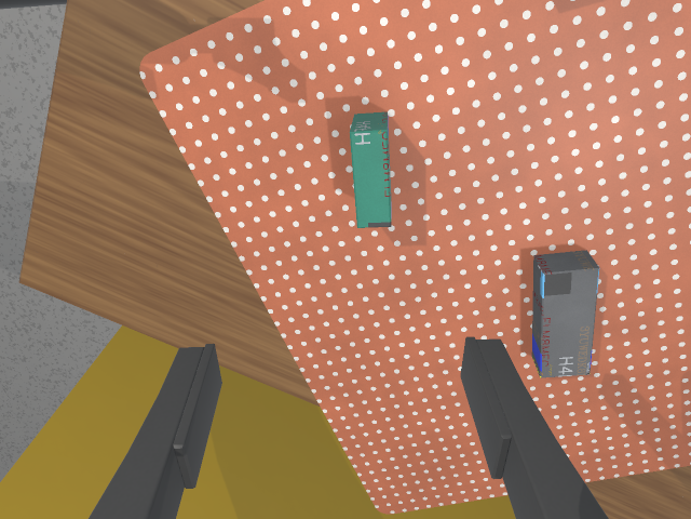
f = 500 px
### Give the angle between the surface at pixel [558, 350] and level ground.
about 0 deg

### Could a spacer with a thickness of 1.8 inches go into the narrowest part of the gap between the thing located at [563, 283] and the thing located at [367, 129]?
yep

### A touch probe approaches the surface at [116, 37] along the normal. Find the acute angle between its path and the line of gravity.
about 0 deg

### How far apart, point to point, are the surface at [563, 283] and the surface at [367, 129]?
about 5.8 inches

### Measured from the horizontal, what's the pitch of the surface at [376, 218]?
about 0 deg

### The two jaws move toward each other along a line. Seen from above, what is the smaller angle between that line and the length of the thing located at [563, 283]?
about 81 deg

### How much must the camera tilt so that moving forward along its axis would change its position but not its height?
about 60 deg

